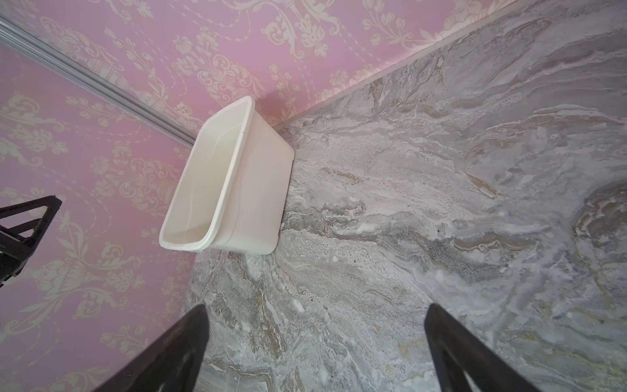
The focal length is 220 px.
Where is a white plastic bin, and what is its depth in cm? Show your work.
Position in the image: (225, 211)
Opposite edges: (216, 247), (246, 96)
Size in pixels = √((246 − 216)² + (247 − 96)²) = 154 px
Actual size ≈ 31.3 cm
Distance from the camera = focal length × actual size / size in pixels = 220 × 31.3 / 154 = 44.7 cm
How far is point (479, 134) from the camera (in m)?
0.353
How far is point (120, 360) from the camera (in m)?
0.597
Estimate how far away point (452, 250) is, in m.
0.318
